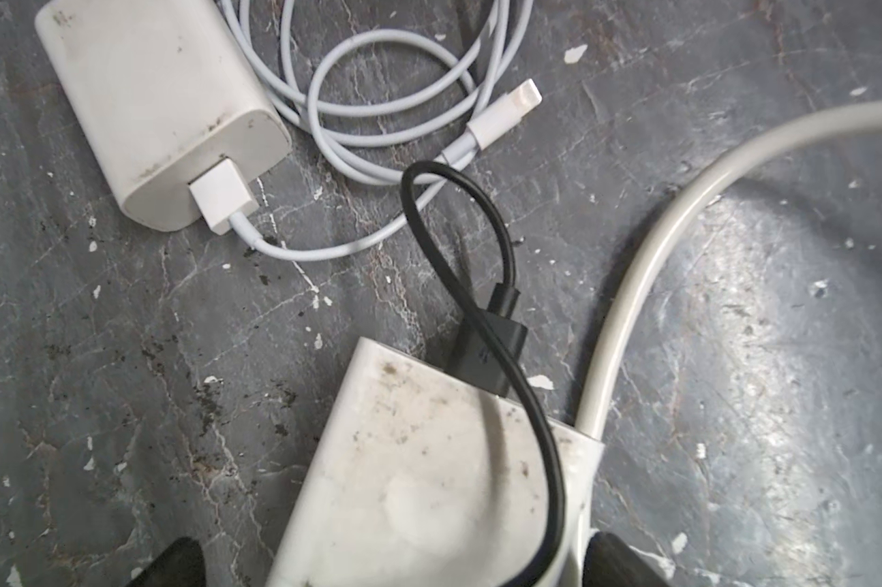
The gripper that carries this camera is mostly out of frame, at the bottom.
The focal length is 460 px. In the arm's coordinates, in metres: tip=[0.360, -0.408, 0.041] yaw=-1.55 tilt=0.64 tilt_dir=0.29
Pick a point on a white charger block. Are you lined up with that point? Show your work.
White charger block: at (157, 77)
Going straight down, the gripper lands at: (391, 571)
Gap right in the picture ≈ -0.060 m
Gap up in the picture ≈ 0.108 m
Picture right, in the arm's axes = (cos(yaw), sin(yaw)) = (cos(-1.55), sin(-1.55)) = (0.021, -1.000)
Picture up, in the arm's axes = (-sin(yaw), cos(yaw)) = (1.000, 0.021)
Move = gap right × picture right + gap up × picture up = -0.060 × (0.021, -1.000) + 0.108 × (1.000, 0.021) = (0.107, 0.062) m
New position = tip + move = (0.360, -0.408) + (0.107, 0.062) = (0.467, -0.346) m
Length of the move = √(0.107² + 0.062²) = 0.124 m
Lined up (within 0.02 m)? 0.124 ≥ 0.02, so no
